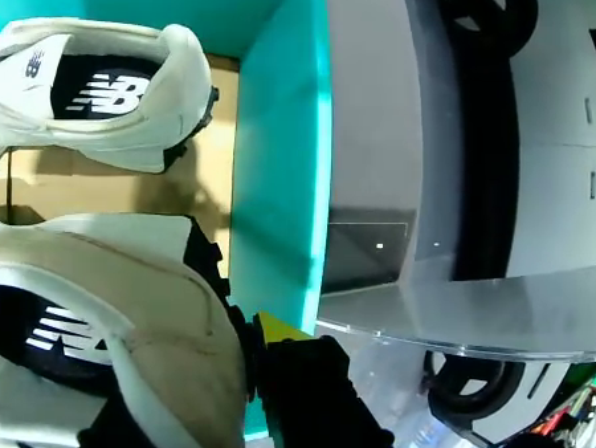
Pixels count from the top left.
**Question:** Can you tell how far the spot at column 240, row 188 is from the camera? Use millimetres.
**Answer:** 227 millimetres

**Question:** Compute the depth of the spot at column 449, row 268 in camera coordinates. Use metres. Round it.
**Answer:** 1.88 metres

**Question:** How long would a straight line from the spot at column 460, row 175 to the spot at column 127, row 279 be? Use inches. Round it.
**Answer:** 85 inches

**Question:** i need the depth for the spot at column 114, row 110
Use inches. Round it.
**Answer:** 6 inches

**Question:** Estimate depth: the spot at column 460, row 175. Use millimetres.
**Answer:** 1795 millimetres

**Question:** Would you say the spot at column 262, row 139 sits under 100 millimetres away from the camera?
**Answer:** no

